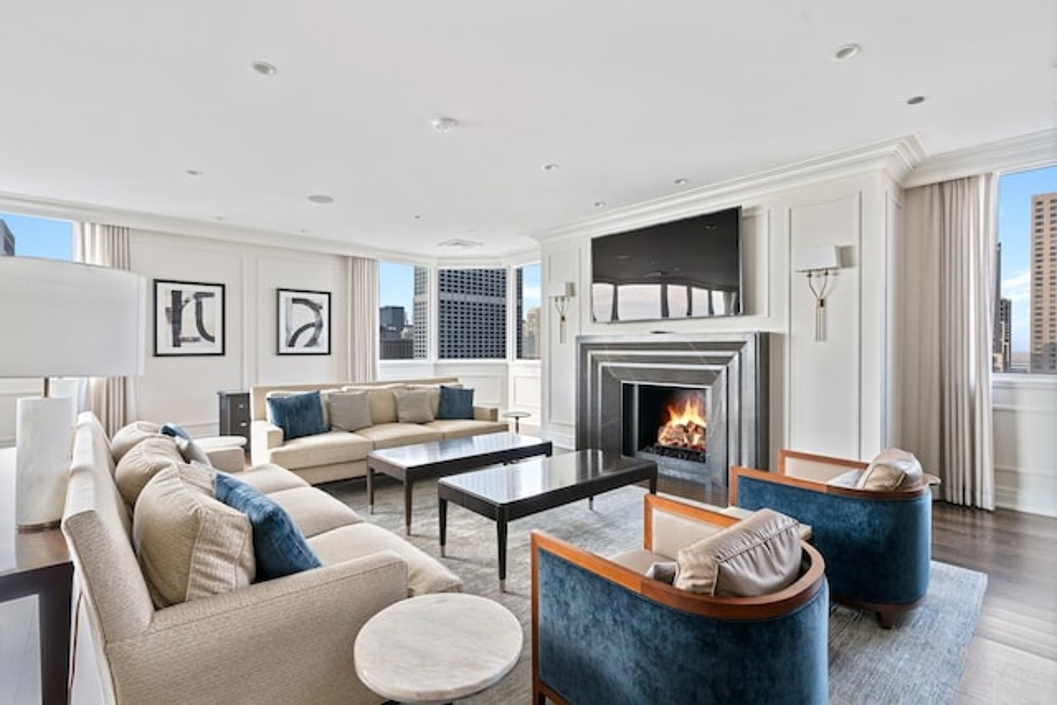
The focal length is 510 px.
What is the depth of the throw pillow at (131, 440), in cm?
253.3
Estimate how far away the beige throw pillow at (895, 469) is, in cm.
227.5
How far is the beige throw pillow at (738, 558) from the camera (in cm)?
133.3
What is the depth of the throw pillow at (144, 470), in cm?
190.1
